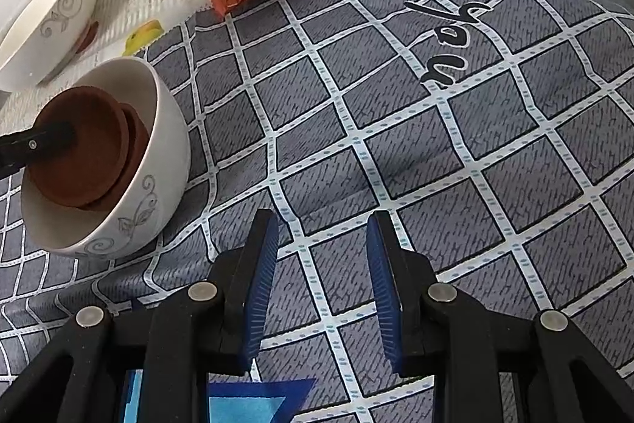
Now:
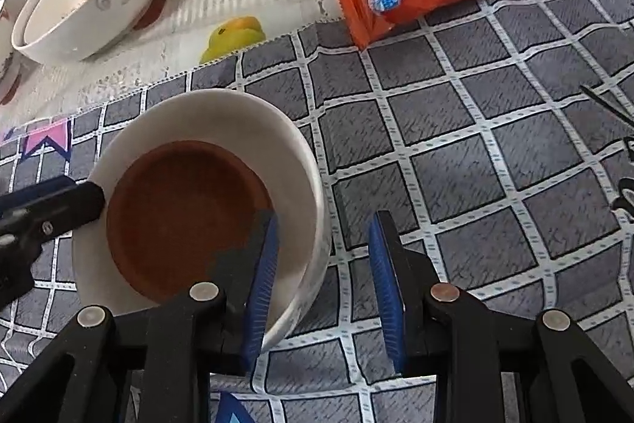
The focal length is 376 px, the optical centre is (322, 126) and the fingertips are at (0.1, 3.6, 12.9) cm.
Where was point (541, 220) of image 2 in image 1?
[352, 103]
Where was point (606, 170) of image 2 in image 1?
[415, 54]
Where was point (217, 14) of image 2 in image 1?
[134, 26]
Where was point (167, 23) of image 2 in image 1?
[99, 42]
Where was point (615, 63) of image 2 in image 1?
out of view
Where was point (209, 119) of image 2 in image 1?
[109, 84]
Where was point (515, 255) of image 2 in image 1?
[329, 133]
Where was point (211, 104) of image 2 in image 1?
[108, 73]
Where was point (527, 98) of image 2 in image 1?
[351, 22]
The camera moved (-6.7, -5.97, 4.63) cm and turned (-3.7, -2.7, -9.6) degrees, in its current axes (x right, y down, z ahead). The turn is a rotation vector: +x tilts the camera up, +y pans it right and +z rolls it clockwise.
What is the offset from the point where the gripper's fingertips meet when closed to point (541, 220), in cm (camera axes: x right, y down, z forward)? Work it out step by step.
In image 1: (352, 103)
Lens distortion: too large to triangulate
Depth by eye ≈ 13.8 cm
Right of the camera ≈ 9.4 cm
Down from the camera ≈ 4.0 cm
Offset = (right, down, depth) − fingertips = (9.4, 4.0, 13.8) − (0.1, 3.6, 12.9) = (9.3, 0.4, 0.9) cm
If I closed now, would that point be between the fingertips? no
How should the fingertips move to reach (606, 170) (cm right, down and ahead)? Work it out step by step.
In image 1: (415, 54)
Lens distortion: too large to triangulate
Depth by eye ≈ 13.5 cm
Right of the camera ≈ 13.0 cm
Down from the camera ≈ 2.0 cm
Offset = (right, down, depth) − fingertips = (13.0, 2.0, 13.5) − (0.1, 3.6, 12.9) = (12.9, -1.6, 0.6) cm
If I closed now, would that point be between the fingertips? no
